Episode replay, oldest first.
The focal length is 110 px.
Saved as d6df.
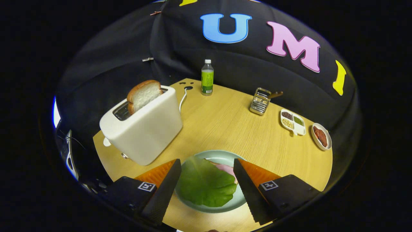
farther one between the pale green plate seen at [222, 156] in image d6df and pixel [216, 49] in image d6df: pixel [216, 49] in image d6df
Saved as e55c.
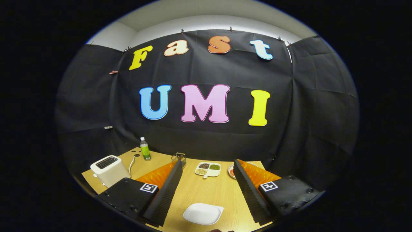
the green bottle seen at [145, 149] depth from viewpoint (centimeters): 64.6
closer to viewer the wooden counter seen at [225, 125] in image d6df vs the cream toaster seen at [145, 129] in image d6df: cream toaster
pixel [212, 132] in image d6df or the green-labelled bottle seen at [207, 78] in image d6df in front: pixel [212, 132] in image d6df
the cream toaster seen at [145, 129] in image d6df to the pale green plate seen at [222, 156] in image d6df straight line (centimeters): 20.5
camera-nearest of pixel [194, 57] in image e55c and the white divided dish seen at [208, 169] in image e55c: white divided dish seen at [208, 169] in image e55c
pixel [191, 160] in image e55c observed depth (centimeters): 75.1
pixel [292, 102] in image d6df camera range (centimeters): 50.2
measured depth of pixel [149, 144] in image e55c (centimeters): 85.6
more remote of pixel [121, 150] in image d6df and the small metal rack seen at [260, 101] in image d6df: small metal rack seen at [260, 101] in image d6df
